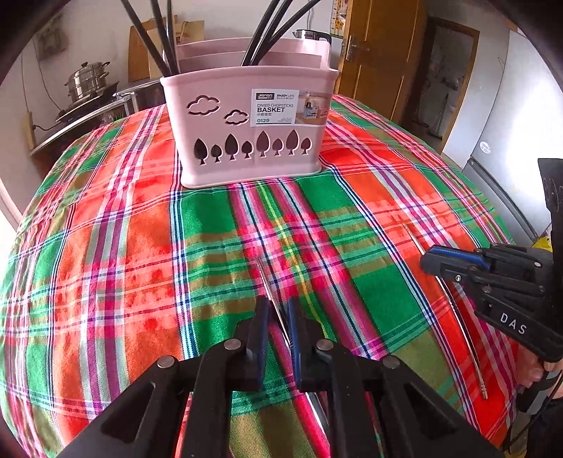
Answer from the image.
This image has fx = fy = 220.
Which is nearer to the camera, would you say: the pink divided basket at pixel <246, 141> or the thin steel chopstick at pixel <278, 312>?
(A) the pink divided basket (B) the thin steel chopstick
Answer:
(B)
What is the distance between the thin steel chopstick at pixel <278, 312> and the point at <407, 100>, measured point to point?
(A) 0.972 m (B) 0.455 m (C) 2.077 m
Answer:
(C)
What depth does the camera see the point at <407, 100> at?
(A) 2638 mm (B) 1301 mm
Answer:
(B)
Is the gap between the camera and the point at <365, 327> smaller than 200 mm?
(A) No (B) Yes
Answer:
(B)
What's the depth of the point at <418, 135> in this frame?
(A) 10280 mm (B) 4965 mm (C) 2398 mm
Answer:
(C)
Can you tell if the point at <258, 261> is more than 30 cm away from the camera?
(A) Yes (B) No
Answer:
(B)
